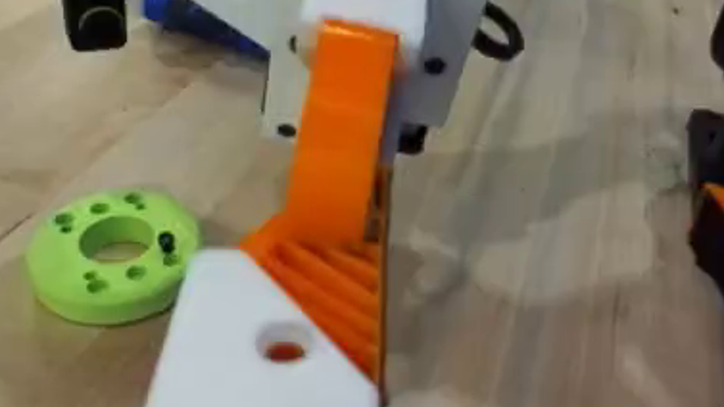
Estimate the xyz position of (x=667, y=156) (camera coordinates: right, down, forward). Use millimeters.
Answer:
(232, -36, 527)

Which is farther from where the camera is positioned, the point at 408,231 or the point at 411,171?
the point at 411,171

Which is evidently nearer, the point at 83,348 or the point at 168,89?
the point at 83,348

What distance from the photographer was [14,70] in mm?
545

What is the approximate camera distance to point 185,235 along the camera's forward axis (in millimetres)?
384

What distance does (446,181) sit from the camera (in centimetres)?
47.6

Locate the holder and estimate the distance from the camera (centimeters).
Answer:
[60,258], 36.4 centimeters

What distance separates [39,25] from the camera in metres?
0.607

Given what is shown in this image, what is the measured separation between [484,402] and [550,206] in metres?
0.169

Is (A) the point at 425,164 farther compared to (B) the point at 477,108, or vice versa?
(B) the point at 477,108

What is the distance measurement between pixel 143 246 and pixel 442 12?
0.807ft

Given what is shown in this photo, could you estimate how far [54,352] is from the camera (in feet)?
1.123

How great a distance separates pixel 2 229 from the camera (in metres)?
0.406

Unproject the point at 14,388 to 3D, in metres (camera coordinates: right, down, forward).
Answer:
(-0.158, 0.084, 0.326)

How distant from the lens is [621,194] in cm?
48.2

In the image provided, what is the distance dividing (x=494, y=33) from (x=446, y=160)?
230 mm

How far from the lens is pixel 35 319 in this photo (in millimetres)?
357

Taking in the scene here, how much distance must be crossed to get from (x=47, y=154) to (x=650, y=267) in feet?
1.286

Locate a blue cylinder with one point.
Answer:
(196, 12)
